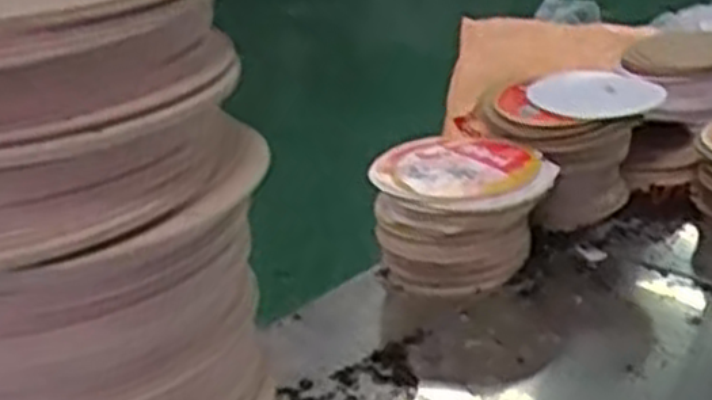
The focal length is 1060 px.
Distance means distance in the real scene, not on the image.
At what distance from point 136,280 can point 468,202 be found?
22.97 inches

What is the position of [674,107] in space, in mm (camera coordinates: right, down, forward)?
(373, -108, 1219)

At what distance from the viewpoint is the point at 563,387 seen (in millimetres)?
818

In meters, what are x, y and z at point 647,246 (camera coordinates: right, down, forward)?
(0.284, 0.045, 1.014)

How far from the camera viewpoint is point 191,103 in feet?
1.267

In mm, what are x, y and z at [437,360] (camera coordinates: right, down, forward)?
(67, 131, 870)

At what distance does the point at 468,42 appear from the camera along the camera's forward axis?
1549 mm

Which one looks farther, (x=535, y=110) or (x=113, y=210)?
(x=535, y=110)

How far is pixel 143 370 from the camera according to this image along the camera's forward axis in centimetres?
39.9

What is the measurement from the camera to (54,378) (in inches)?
15.12

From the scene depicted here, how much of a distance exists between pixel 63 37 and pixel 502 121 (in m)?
0.732

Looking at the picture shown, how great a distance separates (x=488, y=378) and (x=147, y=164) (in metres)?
0.533

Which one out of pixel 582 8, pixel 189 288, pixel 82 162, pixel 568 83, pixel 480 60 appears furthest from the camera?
pixel 582 8

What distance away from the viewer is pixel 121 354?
0.392 m

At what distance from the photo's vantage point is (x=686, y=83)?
47.97 inches

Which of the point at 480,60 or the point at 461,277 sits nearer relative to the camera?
the point at 461,277

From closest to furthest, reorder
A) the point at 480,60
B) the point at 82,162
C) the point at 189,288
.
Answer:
the point at 82,162 < the point at 189,288 < the point at 480,60

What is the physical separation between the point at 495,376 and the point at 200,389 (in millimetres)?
475

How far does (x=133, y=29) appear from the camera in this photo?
36.0 cm

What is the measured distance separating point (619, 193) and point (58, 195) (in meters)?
0.806

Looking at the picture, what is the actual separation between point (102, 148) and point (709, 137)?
0.807 meters

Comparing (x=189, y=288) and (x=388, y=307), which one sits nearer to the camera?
(x=189, y=288)

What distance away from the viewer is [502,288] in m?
0.953
